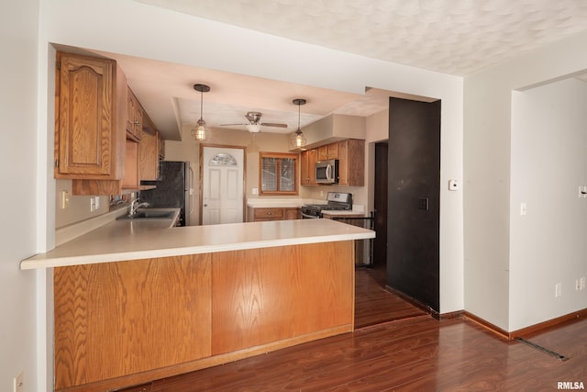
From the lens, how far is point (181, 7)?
176cm

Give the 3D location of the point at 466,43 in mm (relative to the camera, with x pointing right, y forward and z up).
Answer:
(1350, 2111, 1189)

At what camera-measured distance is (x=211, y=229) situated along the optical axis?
7.89 ft

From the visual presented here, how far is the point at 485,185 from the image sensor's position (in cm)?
256

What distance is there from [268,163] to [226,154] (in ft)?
3.08

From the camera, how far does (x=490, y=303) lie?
2529 millimetres

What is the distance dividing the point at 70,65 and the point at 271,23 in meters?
1.30

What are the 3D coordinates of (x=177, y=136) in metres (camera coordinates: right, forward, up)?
(-1.98, 4.62, 1.02)

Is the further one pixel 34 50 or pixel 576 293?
pixel 576 293

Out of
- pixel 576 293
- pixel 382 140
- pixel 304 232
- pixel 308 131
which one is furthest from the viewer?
pixel 308 131

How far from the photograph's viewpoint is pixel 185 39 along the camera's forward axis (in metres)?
1.83

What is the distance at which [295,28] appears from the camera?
196 centimetres

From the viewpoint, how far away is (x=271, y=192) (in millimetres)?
6023

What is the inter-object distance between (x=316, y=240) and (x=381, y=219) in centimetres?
273

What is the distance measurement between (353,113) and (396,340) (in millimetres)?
3253

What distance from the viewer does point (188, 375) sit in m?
1.88

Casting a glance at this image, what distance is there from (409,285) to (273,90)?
2.59m

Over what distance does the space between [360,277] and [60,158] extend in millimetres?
3639

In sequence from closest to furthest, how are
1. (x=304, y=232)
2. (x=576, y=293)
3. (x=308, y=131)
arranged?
(x=304, y=232), (x=576, y=293), (x=308, y=131)

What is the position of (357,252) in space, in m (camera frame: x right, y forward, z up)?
(1.05, 4.44, -0.92)

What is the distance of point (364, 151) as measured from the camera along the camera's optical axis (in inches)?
180

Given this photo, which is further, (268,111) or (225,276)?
(268,111)

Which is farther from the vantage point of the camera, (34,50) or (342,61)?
(342,61)
